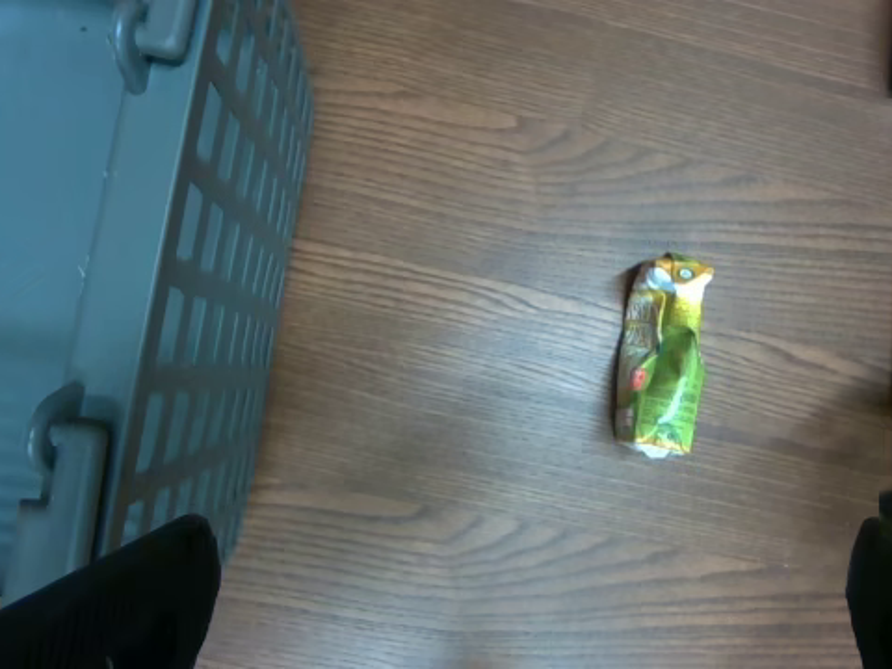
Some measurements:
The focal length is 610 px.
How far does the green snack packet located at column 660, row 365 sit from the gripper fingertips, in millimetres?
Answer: 311 millimetres
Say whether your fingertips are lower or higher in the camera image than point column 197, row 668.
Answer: higher
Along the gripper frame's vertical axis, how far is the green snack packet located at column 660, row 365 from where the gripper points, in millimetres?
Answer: 118 millimetres down
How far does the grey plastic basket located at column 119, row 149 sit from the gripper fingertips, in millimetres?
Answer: 171 millimetres
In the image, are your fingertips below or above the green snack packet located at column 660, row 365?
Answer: below
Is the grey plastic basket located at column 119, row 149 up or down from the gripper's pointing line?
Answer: up
